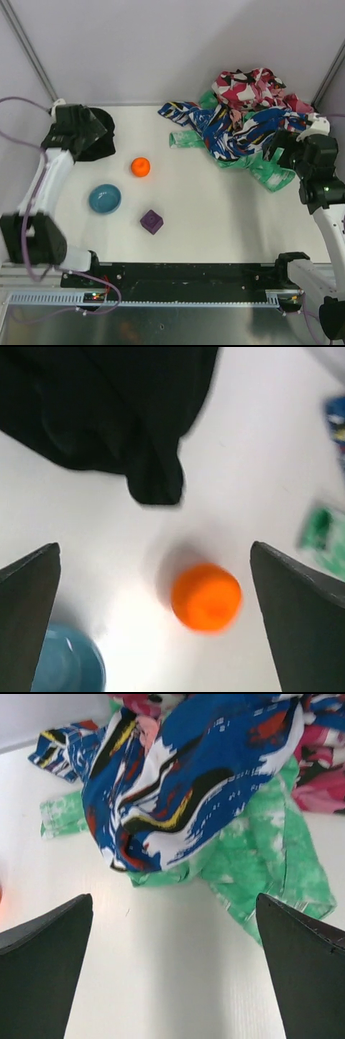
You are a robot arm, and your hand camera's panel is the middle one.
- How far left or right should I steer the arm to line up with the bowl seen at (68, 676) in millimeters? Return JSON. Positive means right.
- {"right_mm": -88}
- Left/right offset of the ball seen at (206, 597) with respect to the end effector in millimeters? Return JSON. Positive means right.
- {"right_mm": 50}
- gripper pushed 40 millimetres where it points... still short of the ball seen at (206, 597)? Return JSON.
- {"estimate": true}
